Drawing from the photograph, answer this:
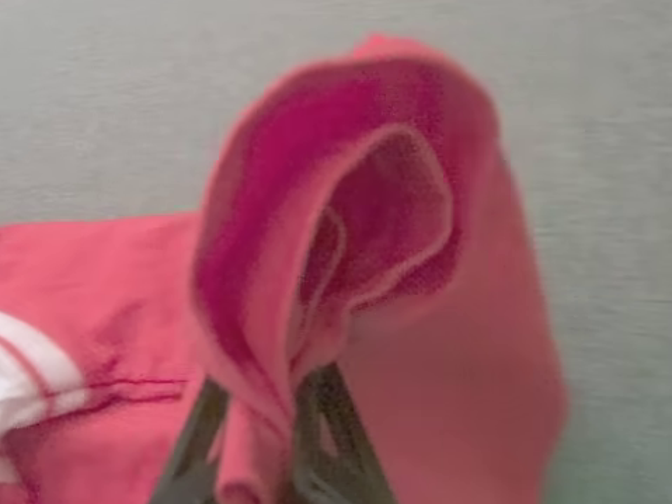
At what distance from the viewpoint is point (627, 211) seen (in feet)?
0.724

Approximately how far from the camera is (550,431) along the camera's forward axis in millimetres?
173

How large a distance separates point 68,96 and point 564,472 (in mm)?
291

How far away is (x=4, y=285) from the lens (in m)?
0.252

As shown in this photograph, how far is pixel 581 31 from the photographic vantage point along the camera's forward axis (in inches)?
10.81

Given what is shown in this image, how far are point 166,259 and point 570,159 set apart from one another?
0.455 feet

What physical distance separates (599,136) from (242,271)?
0.591 feet

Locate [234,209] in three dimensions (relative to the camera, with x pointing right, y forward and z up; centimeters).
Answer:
(-1.4, 9.5, 0.6)

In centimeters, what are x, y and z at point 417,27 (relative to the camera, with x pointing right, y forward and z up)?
(3.3, 30.2, 9.3)

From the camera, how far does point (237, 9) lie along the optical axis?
0.355 m

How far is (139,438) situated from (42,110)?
210 millimetres

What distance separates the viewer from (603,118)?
244 mm

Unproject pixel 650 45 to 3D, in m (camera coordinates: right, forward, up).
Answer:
(0.110, 0.261, 0.072)

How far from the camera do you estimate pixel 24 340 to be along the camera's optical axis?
0.228 metres

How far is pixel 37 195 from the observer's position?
30.4cm

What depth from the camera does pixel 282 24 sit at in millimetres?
333
